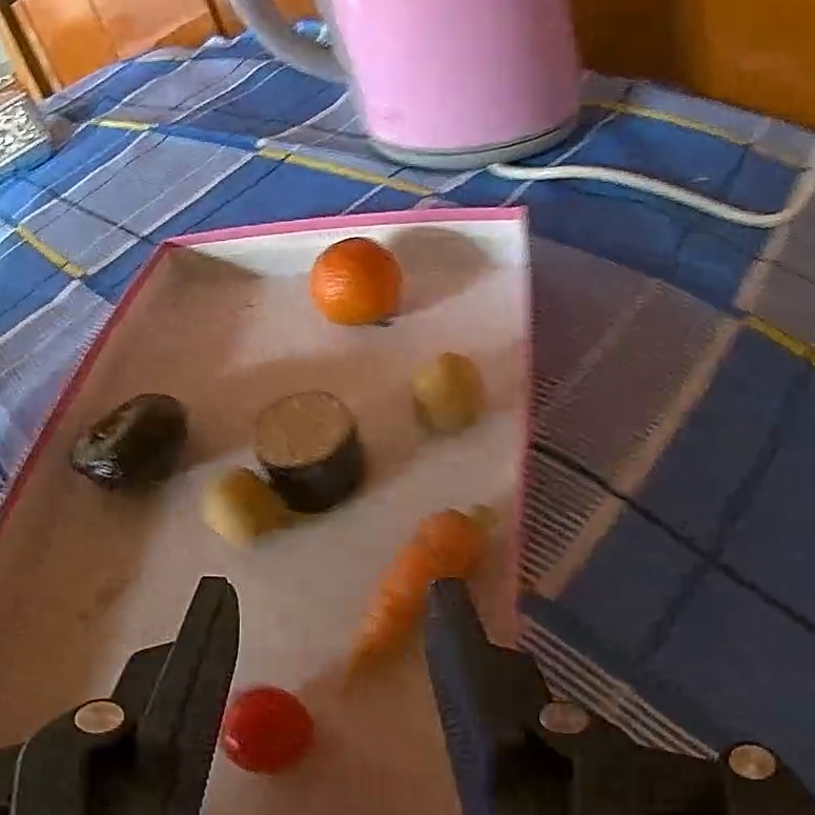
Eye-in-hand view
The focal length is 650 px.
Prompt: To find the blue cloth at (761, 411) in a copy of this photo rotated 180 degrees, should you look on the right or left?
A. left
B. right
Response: A. left

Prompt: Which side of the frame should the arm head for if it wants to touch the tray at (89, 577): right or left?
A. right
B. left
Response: B. left

